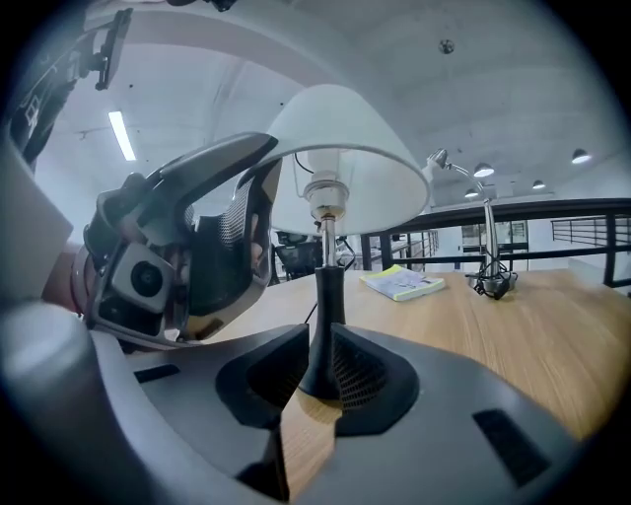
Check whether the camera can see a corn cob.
nope
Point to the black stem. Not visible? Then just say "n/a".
(327, 310)
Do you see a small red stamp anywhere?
nope
